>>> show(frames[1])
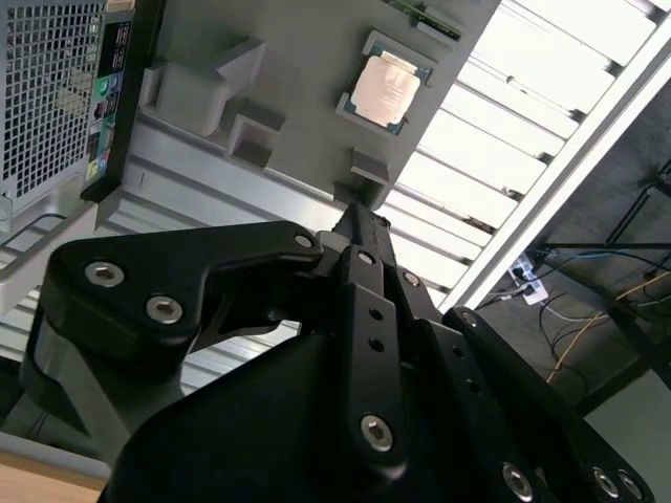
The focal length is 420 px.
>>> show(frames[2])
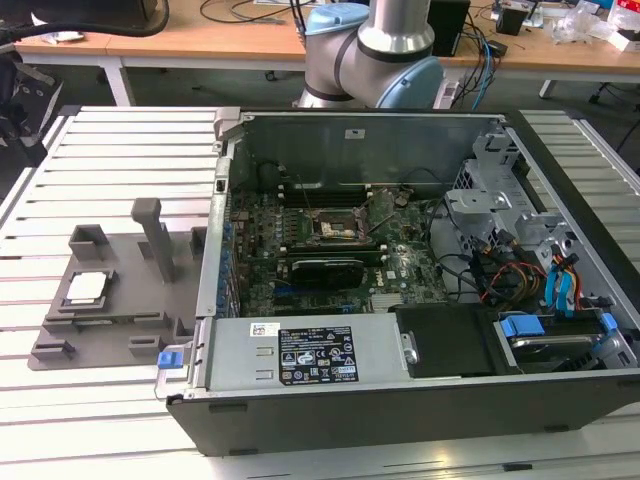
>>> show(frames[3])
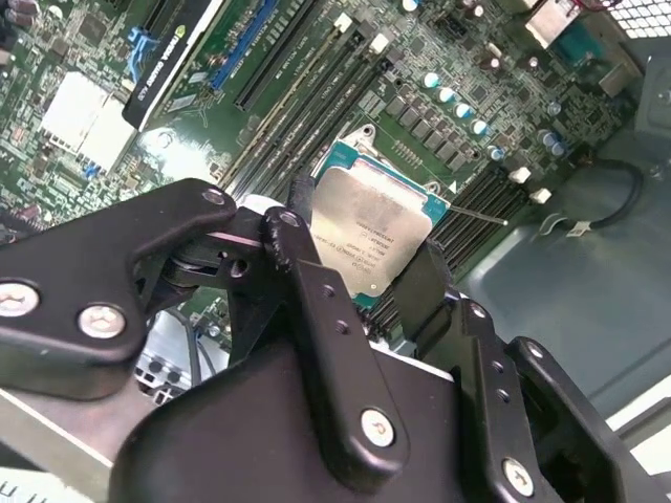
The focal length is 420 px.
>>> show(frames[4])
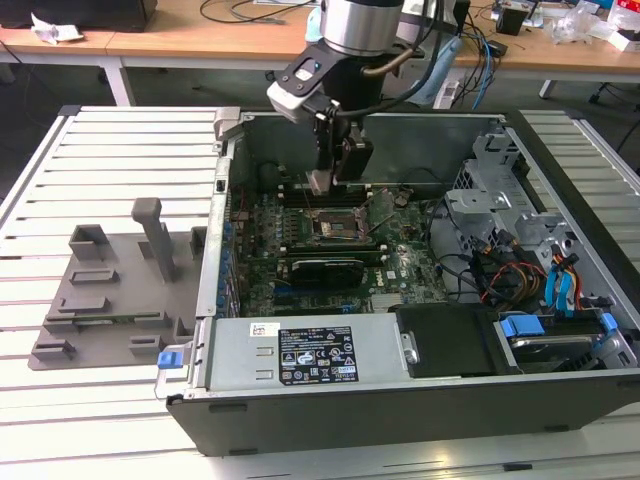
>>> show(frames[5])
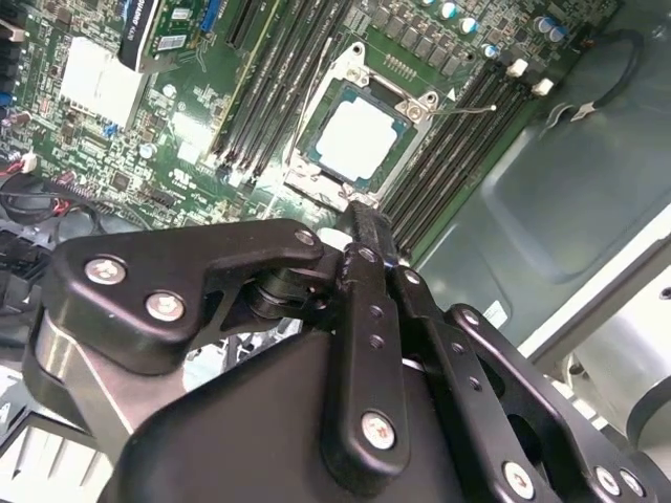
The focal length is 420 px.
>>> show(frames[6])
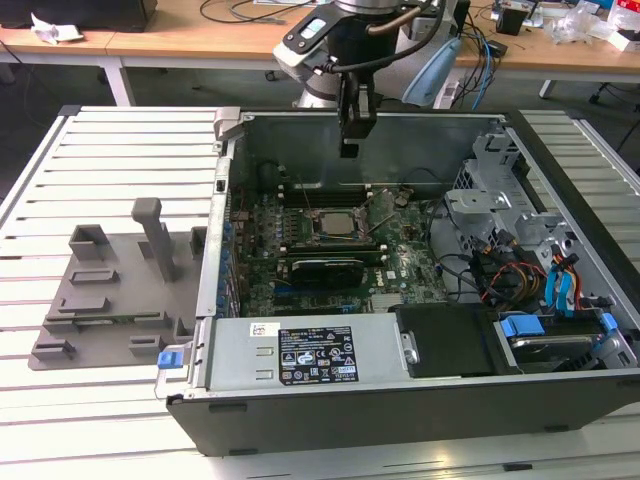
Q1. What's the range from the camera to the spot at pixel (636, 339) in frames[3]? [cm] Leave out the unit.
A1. 16.9

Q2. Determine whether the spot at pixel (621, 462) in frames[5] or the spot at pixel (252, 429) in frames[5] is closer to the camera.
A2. spot at pixel (252, 429) in frames[5]

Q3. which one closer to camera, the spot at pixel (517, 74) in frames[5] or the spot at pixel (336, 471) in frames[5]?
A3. spot at pixel (336, 471) in frames[5]

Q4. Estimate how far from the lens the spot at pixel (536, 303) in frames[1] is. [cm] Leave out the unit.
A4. 145.1

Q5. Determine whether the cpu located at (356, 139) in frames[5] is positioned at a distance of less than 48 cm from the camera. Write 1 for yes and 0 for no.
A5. 1

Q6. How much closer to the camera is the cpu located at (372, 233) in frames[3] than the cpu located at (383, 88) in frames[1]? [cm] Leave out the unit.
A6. 16.5

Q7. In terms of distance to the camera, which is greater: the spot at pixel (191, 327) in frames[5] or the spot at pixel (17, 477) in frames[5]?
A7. spot at pixel (17, 477) in frames[5]

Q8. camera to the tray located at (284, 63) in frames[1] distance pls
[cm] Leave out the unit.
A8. 31.6

